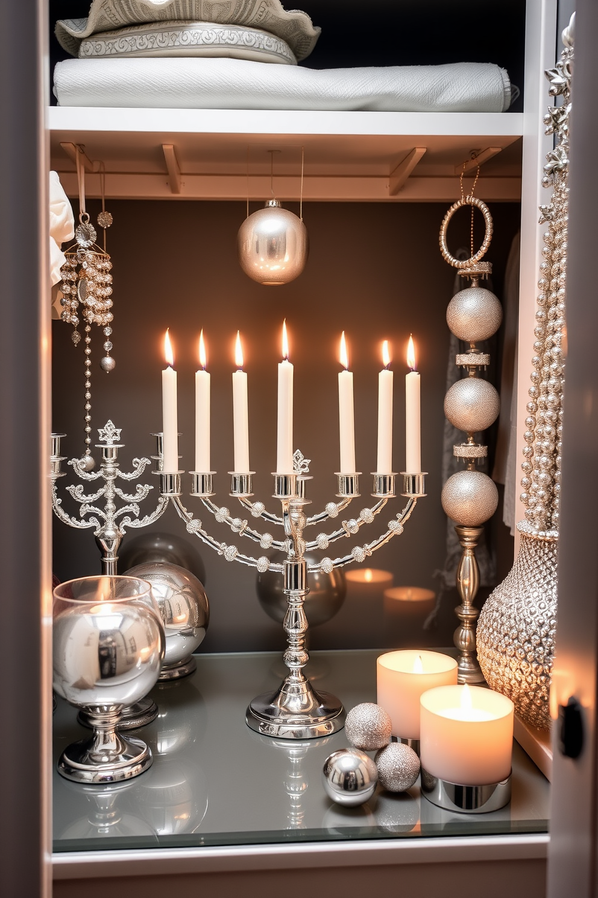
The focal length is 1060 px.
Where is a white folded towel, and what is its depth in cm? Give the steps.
Location: (280, 87)
Edge pixels: (53, 84), (509, 91)
Size in the image = √((509 − 53)² + (91 − 84)²) = 456 px
True size ≈ 41.2 cm
Distance = focal length × true size ÷ size in the image = 1060 × 41.2 ÷ 456 = 95.8 cm
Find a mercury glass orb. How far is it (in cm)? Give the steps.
Location: (105, 669)
Edge pixels: (103, 782), (105, 576)
Size in the image = √((105 − 103)² + (782 − 576)²) = 206 px
True size ≈ 17.4 cm
Distance = focal length × true size ÷ size in the image = 1060 × 17.4 ÷ 206 = 89.5 cm
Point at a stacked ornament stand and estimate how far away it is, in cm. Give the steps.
Location: (472, 419)
Edge pixels: (469, 682), (476, 178)
Size in the image = √((476 − 469)² + (682 − 178)²) = 504 px
True size ≈ 50.7 cm
Distance = focal length × true size ÷ size in the image = 1060 × 50.7 ÷ 504 = 106.6 cm
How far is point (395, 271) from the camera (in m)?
1.19
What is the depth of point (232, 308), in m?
1.18
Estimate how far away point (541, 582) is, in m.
0.91
